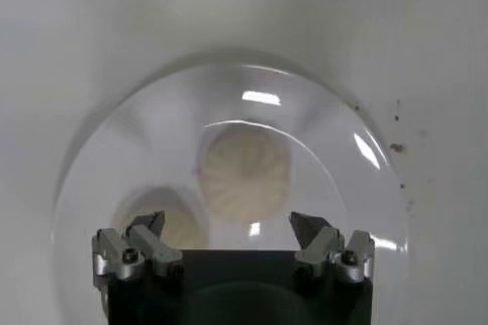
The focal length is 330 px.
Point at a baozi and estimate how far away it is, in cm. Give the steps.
Pixel: (241, 170)
Opposite edges: (240, 221), (248, 123)
Apparent size = sqrt((248 - 240)^2 + (221 - 123)^2) = 98 px
Real size ≈ 9.1 cm
Depth = focal length * real size / apparent size = 330 * 9.1 / 98 = 30.6 cm
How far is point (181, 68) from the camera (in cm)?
30.9
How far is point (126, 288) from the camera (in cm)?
13.7
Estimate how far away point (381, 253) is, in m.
0.314
